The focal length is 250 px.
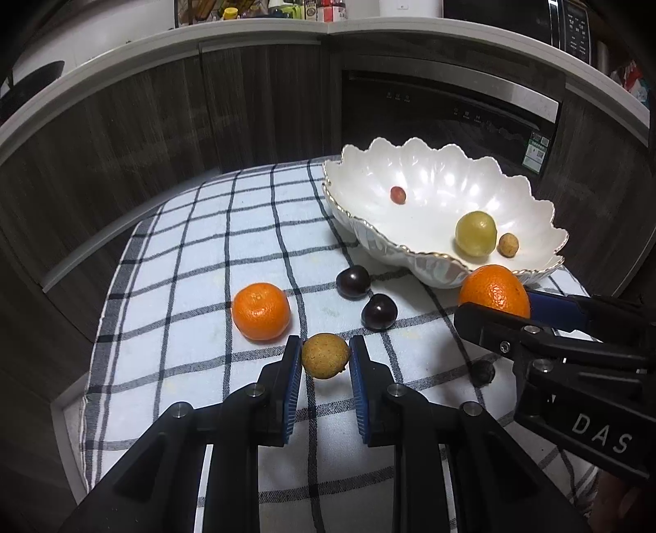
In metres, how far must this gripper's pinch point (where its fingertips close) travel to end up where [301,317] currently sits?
0.075

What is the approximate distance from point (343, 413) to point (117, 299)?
25.4cm

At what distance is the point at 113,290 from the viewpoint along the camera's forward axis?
0.210 metres

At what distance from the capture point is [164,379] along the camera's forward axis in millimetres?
158

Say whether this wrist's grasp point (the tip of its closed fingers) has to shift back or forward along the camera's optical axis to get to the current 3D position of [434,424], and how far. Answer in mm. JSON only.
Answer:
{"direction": "back", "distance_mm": 67}

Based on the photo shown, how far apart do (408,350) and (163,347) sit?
201 mm

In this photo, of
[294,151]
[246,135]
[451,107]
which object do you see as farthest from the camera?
[294,151]

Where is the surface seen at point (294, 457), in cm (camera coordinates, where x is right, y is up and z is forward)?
(-1.9, -11.2, 12.8)

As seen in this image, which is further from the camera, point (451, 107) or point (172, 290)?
point (451, 107)

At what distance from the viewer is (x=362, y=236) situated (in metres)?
0.193

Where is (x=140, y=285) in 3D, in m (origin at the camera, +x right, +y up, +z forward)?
(-0.202, -0.007, 0.223)

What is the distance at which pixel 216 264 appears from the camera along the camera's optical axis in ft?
0.802

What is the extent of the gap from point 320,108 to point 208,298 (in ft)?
2.315

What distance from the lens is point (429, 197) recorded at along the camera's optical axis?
321 millimetres

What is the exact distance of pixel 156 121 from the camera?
0.376 meters

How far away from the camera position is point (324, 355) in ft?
0.345

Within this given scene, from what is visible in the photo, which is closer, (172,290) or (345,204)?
(172,290)

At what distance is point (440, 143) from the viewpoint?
0.504 meters

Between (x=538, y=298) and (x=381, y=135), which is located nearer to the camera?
(x=538, y=298)

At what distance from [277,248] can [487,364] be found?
0.738 feet

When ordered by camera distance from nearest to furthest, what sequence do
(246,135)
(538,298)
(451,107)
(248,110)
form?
(538,298) → (451,107) → (248,110) → (246,135)

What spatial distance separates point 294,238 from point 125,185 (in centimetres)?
46.4

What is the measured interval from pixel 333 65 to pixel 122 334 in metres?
0.822

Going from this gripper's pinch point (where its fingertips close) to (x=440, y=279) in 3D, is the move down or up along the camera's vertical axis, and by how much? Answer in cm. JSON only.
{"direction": "up", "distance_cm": 3.5}

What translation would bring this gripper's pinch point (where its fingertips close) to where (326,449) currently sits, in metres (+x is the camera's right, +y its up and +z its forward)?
(0.002, -0.072, 0.001)

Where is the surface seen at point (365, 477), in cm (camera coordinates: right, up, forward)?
(2.5, -12.1, 11.7)

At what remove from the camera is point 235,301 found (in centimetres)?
17.6
